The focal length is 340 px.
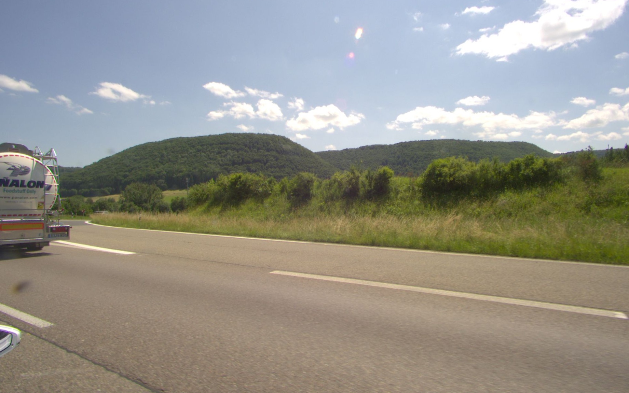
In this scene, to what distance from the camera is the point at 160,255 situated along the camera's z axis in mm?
10171

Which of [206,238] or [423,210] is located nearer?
[206,238]

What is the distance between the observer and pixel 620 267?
822 centimetres

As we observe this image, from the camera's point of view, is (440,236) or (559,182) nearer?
(440,236)

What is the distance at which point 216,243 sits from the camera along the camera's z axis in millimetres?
13476

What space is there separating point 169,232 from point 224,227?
11.6 ft

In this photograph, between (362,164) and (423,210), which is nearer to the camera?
(423,210)

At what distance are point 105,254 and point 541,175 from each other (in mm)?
27297

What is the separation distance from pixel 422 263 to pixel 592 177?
22306 mm

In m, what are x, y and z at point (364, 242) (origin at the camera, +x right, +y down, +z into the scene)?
(1.95, 1.75, 13.17)

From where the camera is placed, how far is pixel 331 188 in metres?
32.7

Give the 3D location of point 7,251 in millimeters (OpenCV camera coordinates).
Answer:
(-10171, 1749, 11203)

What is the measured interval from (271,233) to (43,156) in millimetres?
9280

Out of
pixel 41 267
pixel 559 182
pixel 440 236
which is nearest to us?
pixel 41 267

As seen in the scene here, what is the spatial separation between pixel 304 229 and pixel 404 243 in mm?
5559

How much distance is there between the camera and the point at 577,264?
8.64 metres

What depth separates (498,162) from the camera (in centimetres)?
2575

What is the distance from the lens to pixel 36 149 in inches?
425

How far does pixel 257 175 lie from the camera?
39616 mm

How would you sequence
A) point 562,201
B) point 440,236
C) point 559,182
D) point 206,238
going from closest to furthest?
1. point 440,236
2. point 206,238
3. point 562,201
4. point 559,182

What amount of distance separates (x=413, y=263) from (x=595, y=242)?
221 inches

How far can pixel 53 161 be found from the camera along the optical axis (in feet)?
36.0

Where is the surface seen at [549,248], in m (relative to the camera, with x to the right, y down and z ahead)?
(6.96, 1.48, 9.86)
